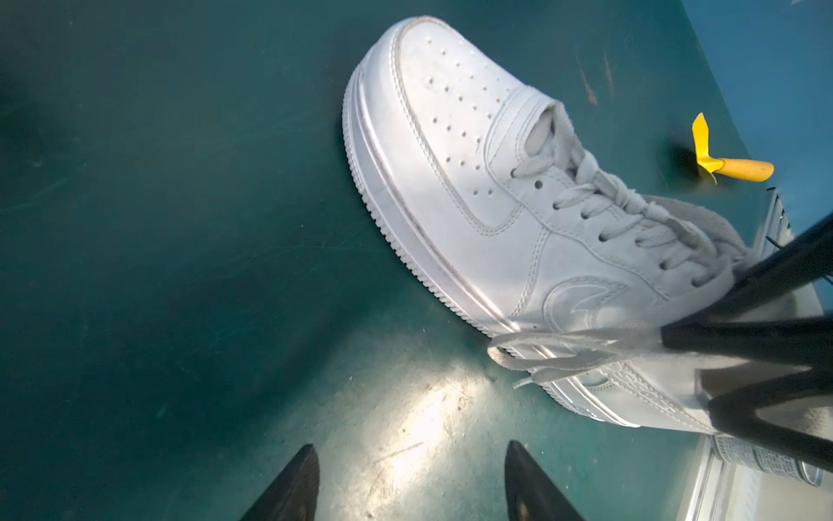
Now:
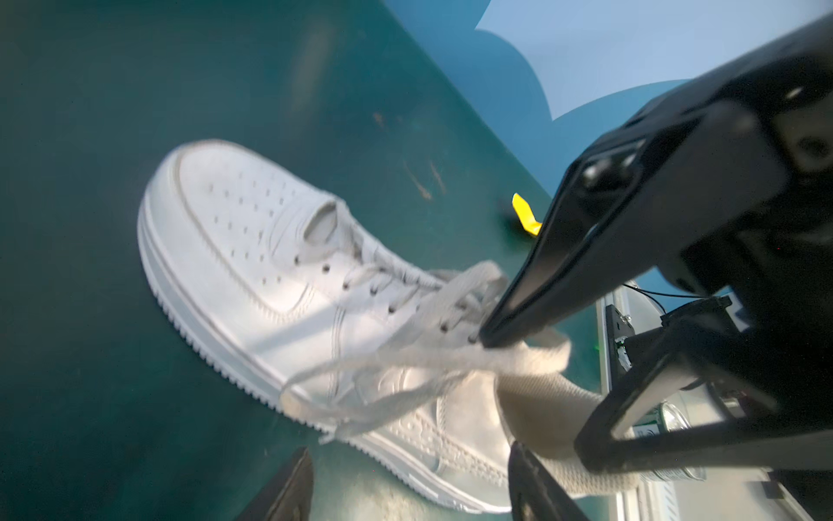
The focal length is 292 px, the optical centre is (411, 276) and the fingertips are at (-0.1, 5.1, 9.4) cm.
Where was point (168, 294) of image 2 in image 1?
[377, 195]
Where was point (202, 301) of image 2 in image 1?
[415, 209]
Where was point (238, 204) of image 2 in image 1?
[458, 103]
